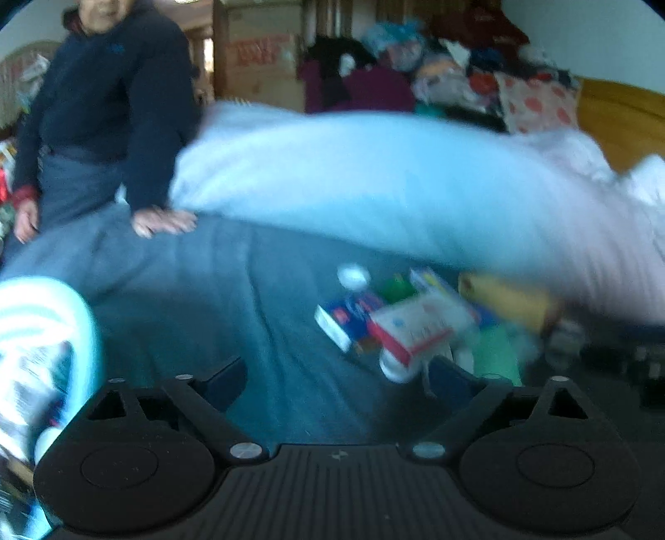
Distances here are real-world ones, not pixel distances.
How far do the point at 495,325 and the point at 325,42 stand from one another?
1697 millimetres

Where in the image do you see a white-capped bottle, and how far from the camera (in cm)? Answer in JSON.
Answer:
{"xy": [395, 367], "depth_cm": 27.3}

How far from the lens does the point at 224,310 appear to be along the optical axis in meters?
0.347

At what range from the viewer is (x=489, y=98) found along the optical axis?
113.9 cm

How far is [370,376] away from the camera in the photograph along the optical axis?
283 millimetres

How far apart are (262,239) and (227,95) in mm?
1362

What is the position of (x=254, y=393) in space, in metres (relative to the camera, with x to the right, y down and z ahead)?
(-0.077, 0.098, 0.260)

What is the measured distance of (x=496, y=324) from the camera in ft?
1.102

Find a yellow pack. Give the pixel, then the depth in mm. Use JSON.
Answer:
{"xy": [507, 298], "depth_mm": 330}

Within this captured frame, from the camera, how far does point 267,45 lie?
4.059 ft

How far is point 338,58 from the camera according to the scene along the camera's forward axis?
1276mm

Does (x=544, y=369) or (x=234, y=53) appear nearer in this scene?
(x=544, y=369)

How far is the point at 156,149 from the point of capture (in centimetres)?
52.9

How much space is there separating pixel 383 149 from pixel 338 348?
0.308 meters

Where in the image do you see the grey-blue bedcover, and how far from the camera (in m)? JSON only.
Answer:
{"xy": [207, 298], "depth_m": 0.363}

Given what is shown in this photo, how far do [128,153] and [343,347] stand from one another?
619mm

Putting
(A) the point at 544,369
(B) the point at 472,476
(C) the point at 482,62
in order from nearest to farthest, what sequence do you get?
1. (B) the point at 472,476
2. (A) the point at 544,369
3. (C) the point at 482,62

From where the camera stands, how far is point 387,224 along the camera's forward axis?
45.0cm

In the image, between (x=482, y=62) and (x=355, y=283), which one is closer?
(x=355, y=283)

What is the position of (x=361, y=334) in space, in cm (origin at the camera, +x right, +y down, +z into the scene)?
(2.0, 4.8, 29.6)
